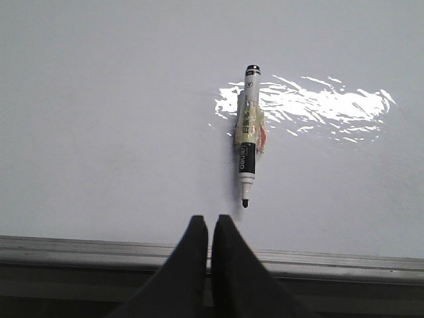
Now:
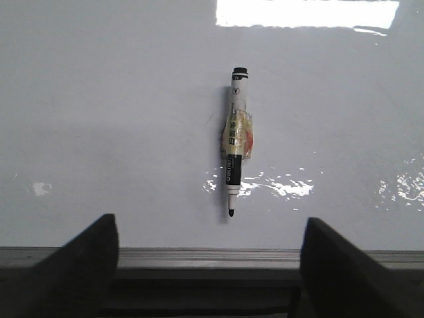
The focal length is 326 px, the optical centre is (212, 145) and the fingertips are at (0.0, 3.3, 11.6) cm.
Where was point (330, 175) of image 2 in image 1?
[346, 175]
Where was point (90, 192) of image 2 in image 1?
[99, 182]
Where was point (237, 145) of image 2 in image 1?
[251, 133]
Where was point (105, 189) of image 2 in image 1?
[115, 179]
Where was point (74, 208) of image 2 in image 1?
[81, 199]
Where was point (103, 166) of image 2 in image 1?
[114, 157]
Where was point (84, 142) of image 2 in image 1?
[96, 134]
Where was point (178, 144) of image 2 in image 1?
[190, 138]
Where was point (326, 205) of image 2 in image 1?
[346, 205]
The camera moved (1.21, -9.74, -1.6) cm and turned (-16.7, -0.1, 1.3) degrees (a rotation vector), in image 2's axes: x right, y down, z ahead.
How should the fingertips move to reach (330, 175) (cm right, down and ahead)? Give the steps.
In image 1: (346, 175)
Lens distortion: small
Without the rotation = (346, 175) rotated by (16.7, 0.1, -1.3) degrees = (349, 76)
Shift in y = 76 - 175 = -99 px
Pixels from centre = 76 - 145 = -69 px
Depth = (focal length * move down - pixels from centre * move ahead) / shift = (326 * (-9.74) - (-69) * (-1.6)) / (-99) = (-3175.24 - 110.4) / (-99) = -3285.64 / (-99) = 33.2 cm
Right of the camera = (x - centre x) * depth / focal length = (330 - 212) * 33.2 / 326 = 12.0 cm
Down from the camera = (y - centre y) * depth / focal length = (175 - 145) * 33.2 / 326 = 3.1 cm
Offset = (right, down, depth) - fingertips = (12.0, 3.1, 33.2) - (0.0, 3.3, 11.6) = (12.0, -0.2, 21.6) cm
Between the fingers? no
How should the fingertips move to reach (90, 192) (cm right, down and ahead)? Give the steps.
In image 1: (99, 182)
Lens distortion: small
Without the rotation = (99, 182) rotated by (16.7, 0.1, -1.3) degrees = (98, 89)
Shift in y = 89 - 192 = -103 px
Pixels from centre = 89 - 145 = -56 px
Depth = (focal length * move down - pixels from centre * move ahead) / shift = (326 * (-9.74) - (-56) * (-1.6)) / (-103) = (-3175.24 - 89.6) / (-103) = -3264.84 / (-103) = 31.7 cm
Right of the camera = (x - centre x) * depth / focal length = (90 - 212) * 31.7 / 326 = -11.9 cm
Down from the camera = (y - centre y) * depth / focal length = (192 - 145) * 31.7 / 326 = 4.6 cm
Offset = (right, down, depth) - fingertips = (-11.9, 4.6, 31.7) - (0.0, 3.3, 11.6) = (-11.9, 1.3, 20.1) cm
Between the fingers? no
